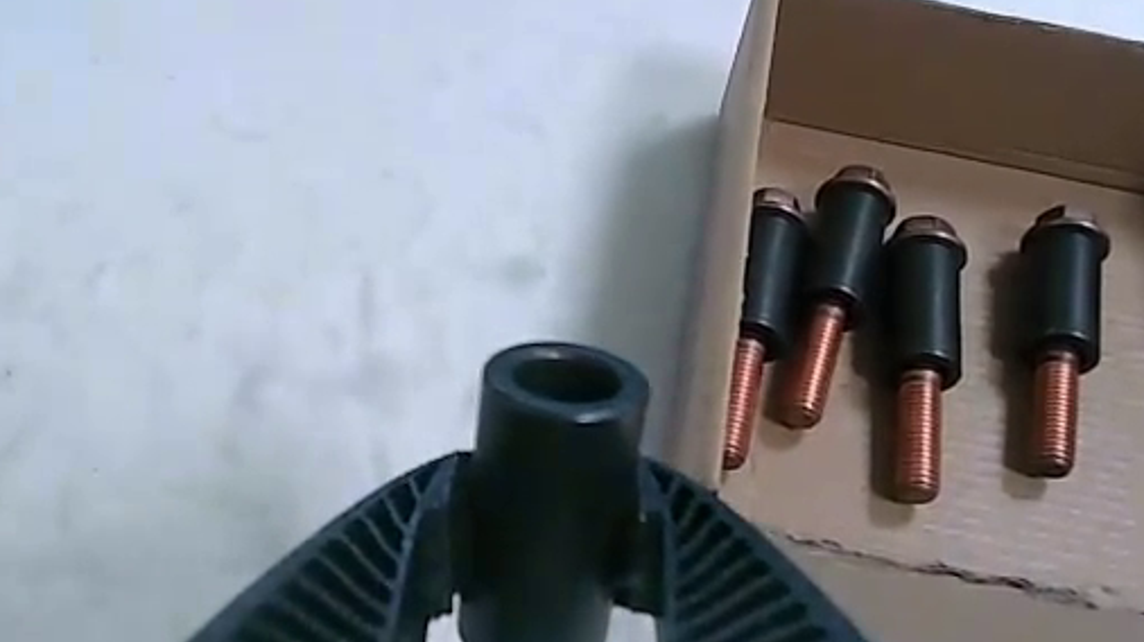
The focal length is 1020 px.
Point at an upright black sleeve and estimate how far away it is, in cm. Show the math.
Location: (557, 505)
Opposite edges: (452, 505), (639, 516)
Size in the image = √((639 − 452)² + (516 − 505)²) = 187 px
True size ≈ 2.3 cm
Distance = focal length × true size ÷ size in the image = 1020 × 2.3 ÷ 187 = 12.5 cm
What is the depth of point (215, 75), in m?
0.286
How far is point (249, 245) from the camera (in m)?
0.253
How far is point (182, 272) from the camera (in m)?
0.247
